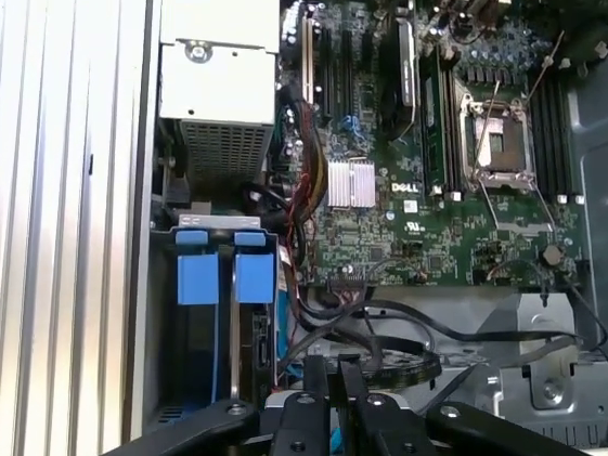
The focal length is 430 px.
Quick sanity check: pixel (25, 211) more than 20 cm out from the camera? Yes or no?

yes

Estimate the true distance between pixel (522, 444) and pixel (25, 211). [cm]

Close to 39.0 cm.

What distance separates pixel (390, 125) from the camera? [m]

Close to 0.368 m.

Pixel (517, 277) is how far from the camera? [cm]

Its depth is about 41.4 cm.

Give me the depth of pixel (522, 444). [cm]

Its depth is about 8.3 cm.

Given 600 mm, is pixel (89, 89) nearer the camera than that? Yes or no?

yes

